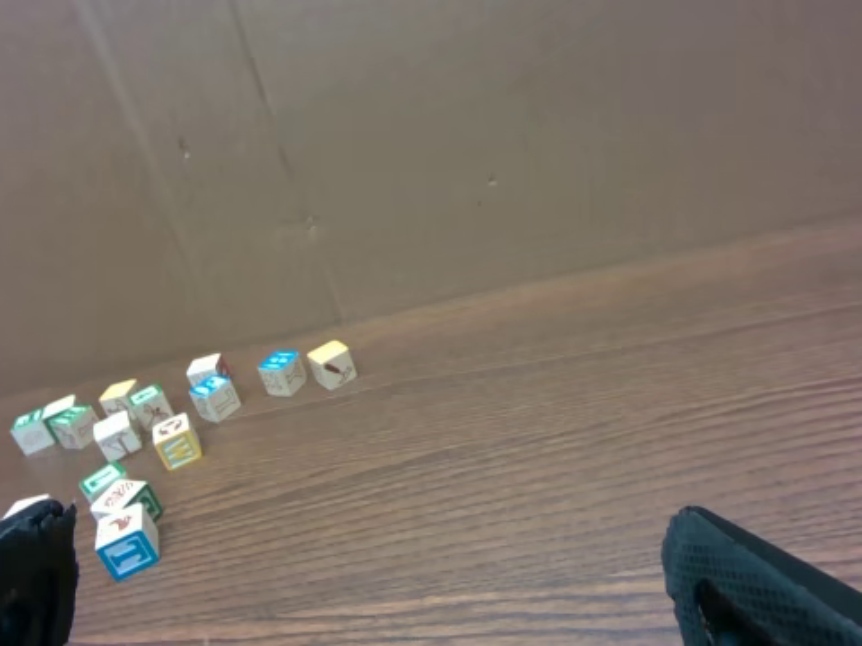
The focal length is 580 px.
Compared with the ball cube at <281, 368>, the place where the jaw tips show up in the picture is lower.
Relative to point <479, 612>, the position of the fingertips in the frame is higher.
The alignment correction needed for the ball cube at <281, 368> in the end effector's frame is 9.8 centimeters to the left and 18.7 centimeters down.
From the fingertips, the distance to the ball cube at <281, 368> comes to 44.2 centimeters.
